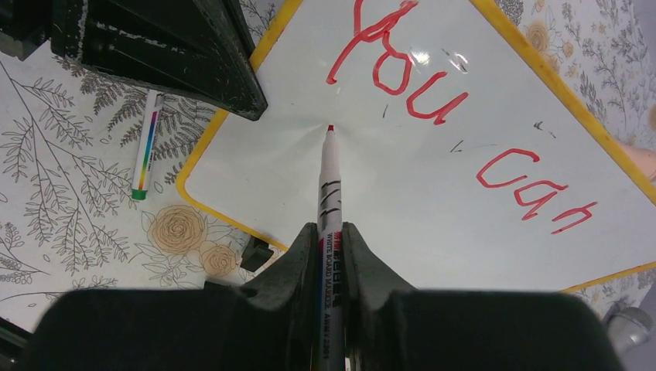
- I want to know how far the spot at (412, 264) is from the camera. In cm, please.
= 26.8
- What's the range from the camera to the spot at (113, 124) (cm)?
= 23.1
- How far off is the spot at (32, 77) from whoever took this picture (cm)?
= 21.0
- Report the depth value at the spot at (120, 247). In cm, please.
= 24.3
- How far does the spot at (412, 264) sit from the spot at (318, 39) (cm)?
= 18.8
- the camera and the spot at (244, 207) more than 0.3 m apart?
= no
